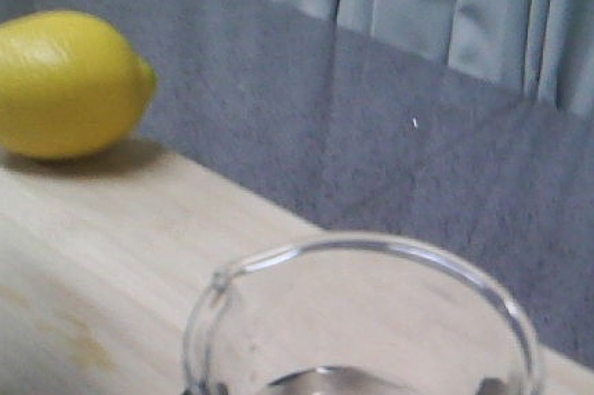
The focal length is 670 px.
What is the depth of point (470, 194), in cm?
43.3
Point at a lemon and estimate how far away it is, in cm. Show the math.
Pixel: (53, 83)
Opposite edges: (20, 152), (89, 15)
Size in the image = √((89 − 20)² + (152 − 15)²) = 153 px
Physical size ≈ 7.2 cm
Depth = focal length × physical size ÷ size in the image = 670 × 7.2 ÷ 153 = 31.5 cm
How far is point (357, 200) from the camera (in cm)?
40.1
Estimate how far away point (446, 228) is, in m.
0.39
